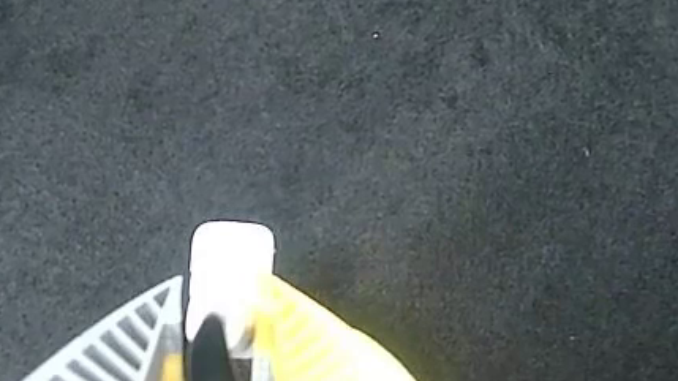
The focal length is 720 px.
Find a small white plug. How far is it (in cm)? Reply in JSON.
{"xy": [229, 263], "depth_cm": 13.0}
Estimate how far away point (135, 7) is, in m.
0.185
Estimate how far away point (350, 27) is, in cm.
18.6
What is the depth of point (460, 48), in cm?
18.6
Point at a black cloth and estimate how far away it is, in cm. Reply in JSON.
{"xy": [416, 8], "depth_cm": 18.7}
